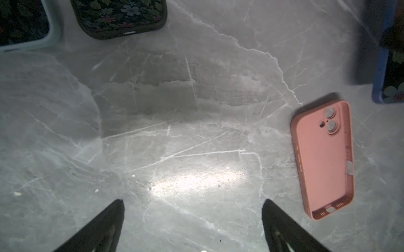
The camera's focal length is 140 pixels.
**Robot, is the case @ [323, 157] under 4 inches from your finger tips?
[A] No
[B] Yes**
A

